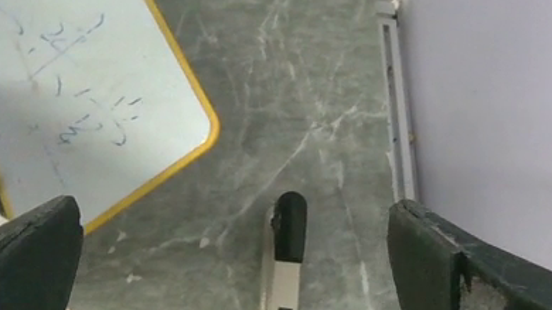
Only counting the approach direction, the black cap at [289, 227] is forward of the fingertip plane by 17.3 cm.
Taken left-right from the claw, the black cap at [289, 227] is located 3.2 cm right.
